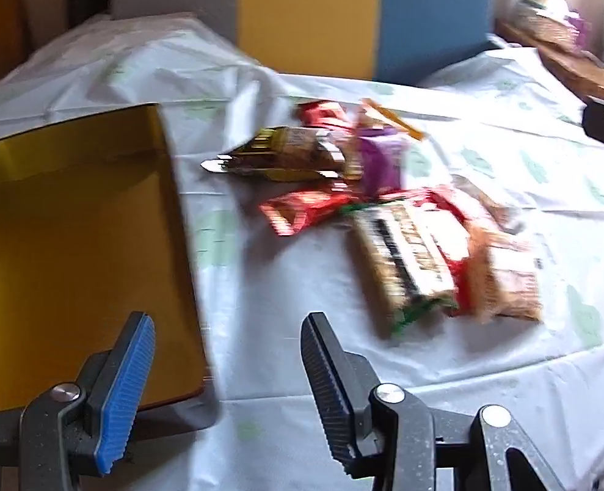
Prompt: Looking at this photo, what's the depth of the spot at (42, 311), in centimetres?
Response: 20.7

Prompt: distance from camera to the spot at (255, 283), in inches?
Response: 9.8

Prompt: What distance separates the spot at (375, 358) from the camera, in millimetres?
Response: 218

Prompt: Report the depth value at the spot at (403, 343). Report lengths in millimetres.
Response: 227

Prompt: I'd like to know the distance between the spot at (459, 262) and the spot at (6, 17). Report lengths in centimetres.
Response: 150.5

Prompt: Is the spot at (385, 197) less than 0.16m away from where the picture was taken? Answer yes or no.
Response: No

